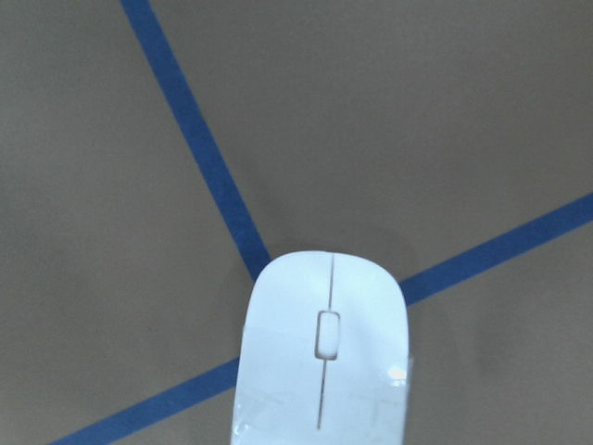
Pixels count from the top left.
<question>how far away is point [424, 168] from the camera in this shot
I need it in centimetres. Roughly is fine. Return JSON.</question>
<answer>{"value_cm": 16}</answer>
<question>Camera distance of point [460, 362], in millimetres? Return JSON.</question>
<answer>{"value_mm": 166}</answer>
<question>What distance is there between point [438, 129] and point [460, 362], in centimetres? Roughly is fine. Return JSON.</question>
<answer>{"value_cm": 9}</answer>
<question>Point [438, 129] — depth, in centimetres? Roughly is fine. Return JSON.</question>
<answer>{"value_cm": 16}</answer>
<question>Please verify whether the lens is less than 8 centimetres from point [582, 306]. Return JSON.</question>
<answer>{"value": false}</answer>
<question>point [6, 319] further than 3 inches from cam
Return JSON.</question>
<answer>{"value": true}</answer>
